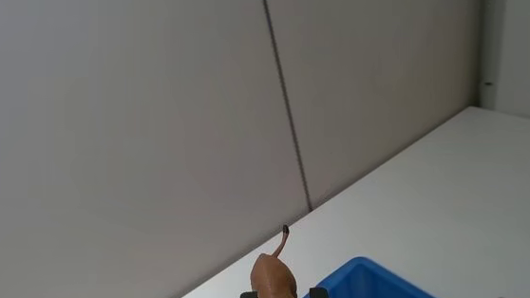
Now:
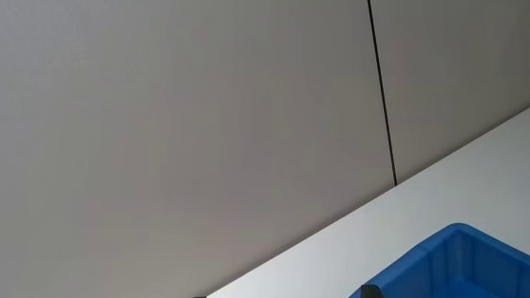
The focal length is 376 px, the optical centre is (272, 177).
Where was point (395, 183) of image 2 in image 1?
[309, 208]
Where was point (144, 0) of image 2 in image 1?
[23, 35]
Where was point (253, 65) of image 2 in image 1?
[154, 101]
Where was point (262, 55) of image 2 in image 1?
[164, 90]
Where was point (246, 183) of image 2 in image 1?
[153, 221]
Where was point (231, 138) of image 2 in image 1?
[134, 176]
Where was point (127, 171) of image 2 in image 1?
[12, 218]
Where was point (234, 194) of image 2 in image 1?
[140, 232]
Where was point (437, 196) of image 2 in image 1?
[347, 222]
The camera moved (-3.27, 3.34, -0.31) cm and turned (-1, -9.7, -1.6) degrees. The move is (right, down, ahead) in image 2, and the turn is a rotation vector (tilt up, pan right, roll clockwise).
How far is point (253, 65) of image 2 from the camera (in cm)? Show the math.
In image 1: (154, 101)
Lens distortion: small
With the camera's turn undone = (154, 101) rotated by (1, 9.7, 1.6) degrees = (223, 95)
Parallax in x = 223 - 253 = -30 px
Pixels from centre = 223 - 272 = -49 px
Depth = (focal length * move right - pixels from centre * move ahead) / parallax = (376 * (-3.27) - (-49) * (-0.31)) / (-30) = (-1229.52 - 15.19) / (-30) = -1244.71 / (-30) = 41.5 cm
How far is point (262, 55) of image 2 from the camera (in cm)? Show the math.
In image 1: (164, 90)
Lens distortion: small
With the camera's turn undone = (164, 90) rotated by (1, 9.7, 1.6) degrees = (232, 84)
Parallax in x = 232 - 262 = -30 px
Pixels from centre = 232 - 272 = -40 px
Depth = (focal length * move right - pixels from centre * move ahead) / parallax = (376 * (-3.27) - (-40) * (-0.31)) / (-30) = (-1229.52 - 12.4) / (-30) = -1241.92 / (-30) = 41.4 cm
